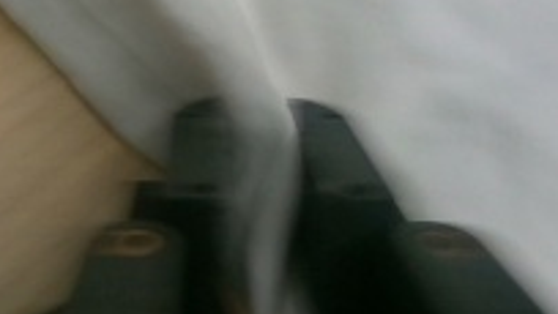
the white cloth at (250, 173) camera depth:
0.098 meters
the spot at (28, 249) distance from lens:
0.109 meters
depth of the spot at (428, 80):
0.140 meters
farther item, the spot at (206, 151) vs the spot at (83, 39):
The spot at (83, 39)
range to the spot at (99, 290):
0.064 meters
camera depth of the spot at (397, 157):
0.130 meters
